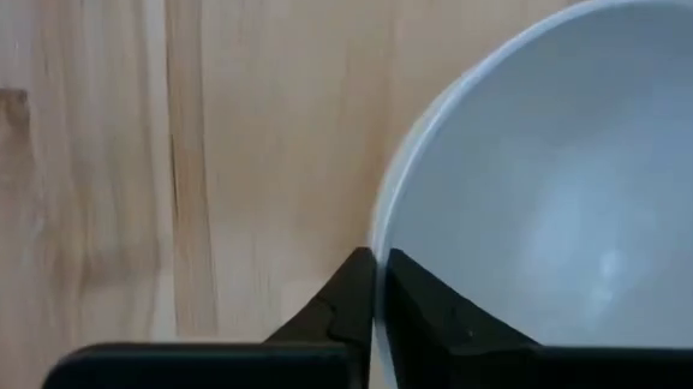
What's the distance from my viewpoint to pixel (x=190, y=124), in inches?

5.9 in

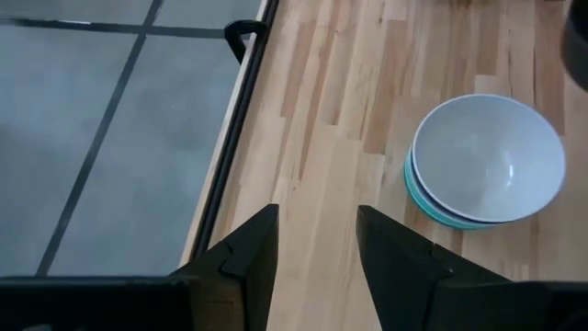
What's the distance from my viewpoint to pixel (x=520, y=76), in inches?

20.0 in

